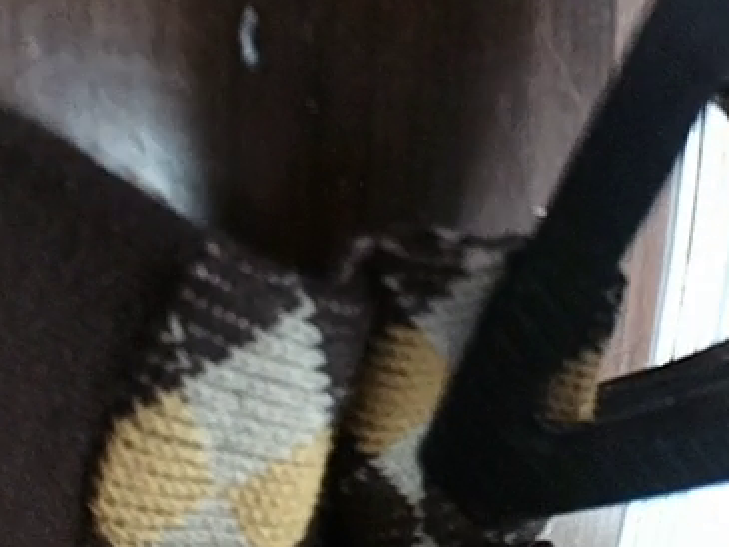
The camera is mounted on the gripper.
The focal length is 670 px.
(1) The point at (540, 54) is further than the point at (434, 434) by how much (centimeters)?
Solution: by 2.4 cm
(2) Depth of the point at (334, 412) from the viewer (centimeters)?
Solution: I'd estimate 6.5 cm.
(3) What's the distance to the point at (432, 86) from the camera position (centimeters)?
Solution: Maybe 8.6 cm.
